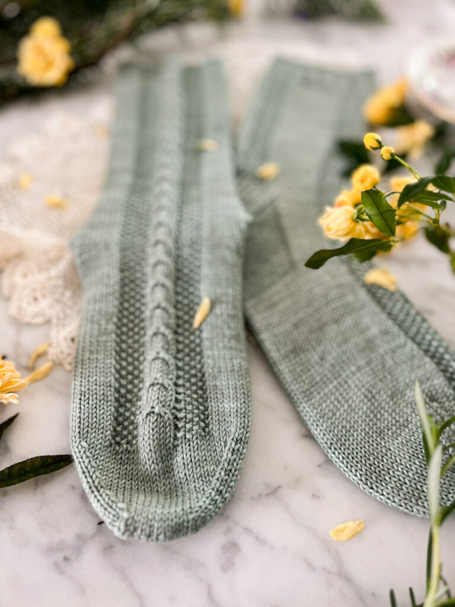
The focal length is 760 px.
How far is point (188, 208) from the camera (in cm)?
47.7
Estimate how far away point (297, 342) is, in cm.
42.4
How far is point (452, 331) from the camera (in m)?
0.45
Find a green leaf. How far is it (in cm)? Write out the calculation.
Pixel: (348, 249)
Edge pixels: (306, 260), (391, 243)
Size in the image = √((391 - 306)² + (260 - 243)²) = 87 px
Real size ≈ 4.1 cm
Depth = focal length × real size / size in the image = 760 × 4.1 / 87 = 35.8 cm
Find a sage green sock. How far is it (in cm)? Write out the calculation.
Pixel: (151, 309)
Edge pixels: (154, 539), (173, 66)
Size in the image = √((173 - 154)² + (539 - 66)²) = 473 px
Real size ≈ 26.2 cm
Depth = focal length × real size / size in the image = 760 × 26.2 / 473 = 42.1 cm
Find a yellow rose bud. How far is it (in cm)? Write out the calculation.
Pixel: (44, 57)
Edge pixels: (36, 22), (51, 85)
Size in the image = √((51 - 36)² + (85 - 22)²) = 65 px
Real size ≈ 4.6 cm
Depth = focal length × real size / size in the image = 760 × 4.6 / 65 = 53.8 cm
